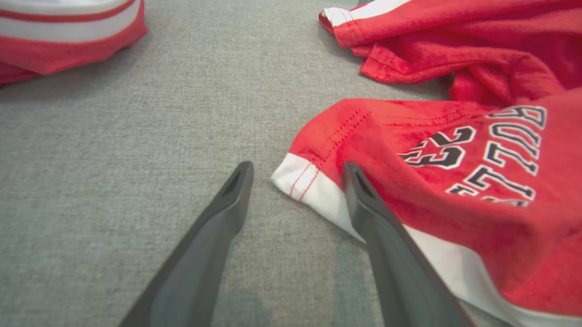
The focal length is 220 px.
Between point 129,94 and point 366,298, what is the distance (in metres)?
0.160

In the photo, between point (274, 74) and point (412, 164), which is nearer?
point (412, 164)

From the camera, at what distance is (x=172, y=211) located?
0.096 meters

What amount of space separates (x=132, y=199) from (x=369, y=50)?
0.174 m

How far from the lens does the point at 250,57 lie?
6.21 inches

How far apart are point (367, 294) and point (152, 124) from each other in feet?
0.430

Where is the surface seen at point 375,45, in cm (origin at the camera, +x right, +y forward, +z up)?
(6.2, 15.9, 8.1)

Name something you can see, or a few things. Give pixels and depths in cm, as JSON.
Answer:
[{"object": "garment", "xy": [432, 149], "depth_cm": 10.9}]

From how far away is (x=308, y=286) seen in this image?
0.089m

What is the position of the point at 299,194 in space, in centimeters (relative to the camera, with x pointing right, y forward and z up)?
(0.4, 10.2, -1.7)

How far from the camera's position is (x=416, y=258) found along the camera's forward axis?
2.42 inches

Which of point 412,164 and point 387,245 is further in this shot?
point 412,164

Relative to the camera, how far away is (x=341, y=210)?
0.100 m

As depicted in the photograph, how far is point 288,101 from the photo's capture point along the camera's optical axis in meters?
0.139

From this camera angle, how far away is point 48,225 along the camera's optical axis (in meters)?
0.086

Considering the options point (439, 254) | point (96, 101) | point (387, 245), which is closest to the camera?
point (387, 245)

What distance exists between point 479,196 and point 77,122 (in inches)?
7.44

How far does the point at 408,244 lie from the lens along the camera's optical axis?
6.5 cm
